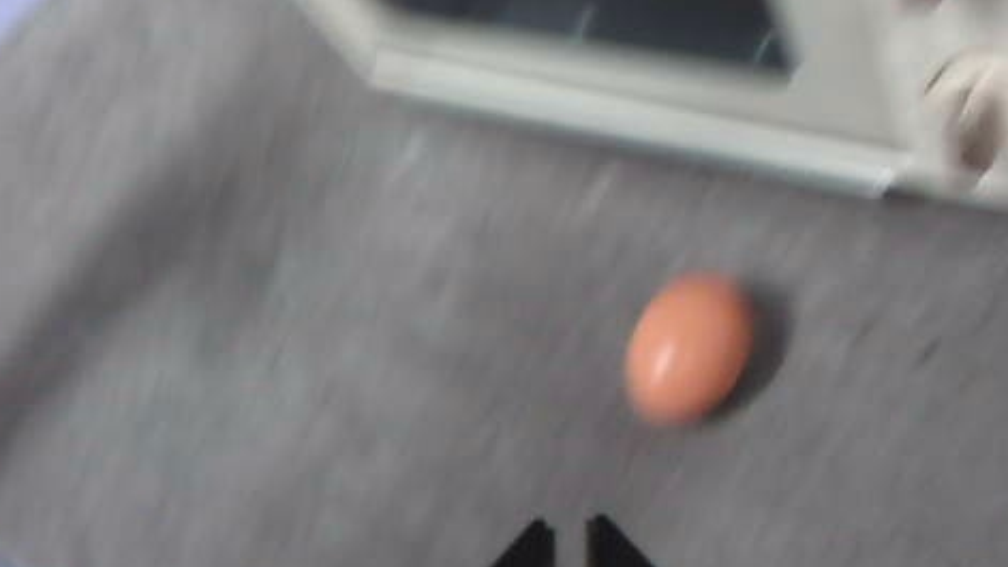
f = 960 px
### Does a 27 mm opening suffice to grasp the egg across its width? Return a boolean.
False

### Please estimate the real-world length of the egg, taking its longest visible dimension.
62 mm.

